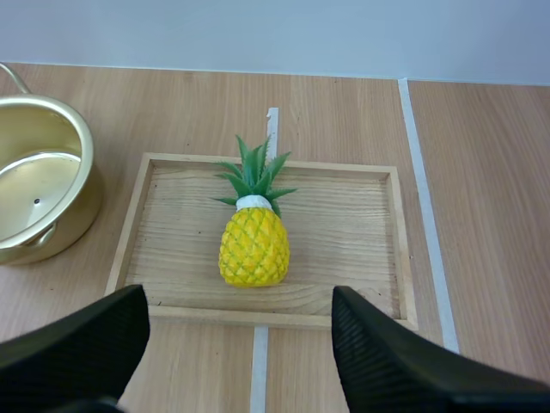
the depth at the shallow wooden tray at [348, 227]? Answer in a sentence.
In camera coordinates, the shallow wooden tray at [348, 227] has a depth of 12.8 in.
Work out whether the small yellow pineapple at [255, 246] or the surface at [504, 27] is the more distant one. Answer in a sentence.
Checking the small yellow pineapple at [255, 246] against the surface at [504, 27], the farther from the camera turns out to be the surface at [504, 27].
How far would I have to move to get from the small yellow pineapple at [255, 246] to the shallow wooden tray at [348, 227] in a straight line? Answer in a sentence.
Taking depth into account, the small yellow pineapple at [255, 246] and the shallow wooden tray at [348, 227] are 4.4 in apart.
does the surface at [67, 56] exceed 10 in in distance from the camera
Yes.
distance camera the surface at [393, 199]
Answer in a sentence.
The distance from the camera to the surface at [393, 199] is 12.7 in.
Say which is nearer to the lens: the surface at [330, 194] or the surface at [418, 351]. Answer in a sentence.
Measured from the camera, the closer of the surface at [330, 194] and the surface at [418, 351] is the surface at [418, 351].
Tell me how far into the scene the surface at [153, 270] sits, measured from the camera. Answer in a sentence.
The range from the camera to the surface at [153, 270] is 11.9 in.
